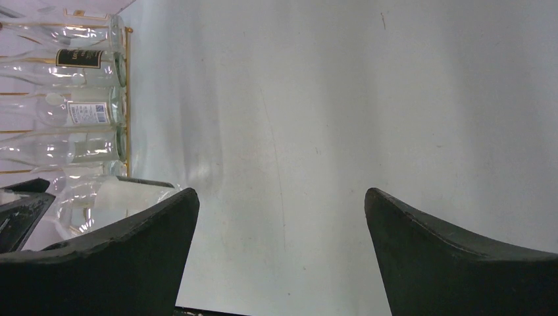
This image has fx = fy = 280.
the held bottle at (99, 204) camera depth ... 34 cm.
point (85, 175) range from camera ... 57 cm.
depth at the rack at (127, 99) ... 65 cm.
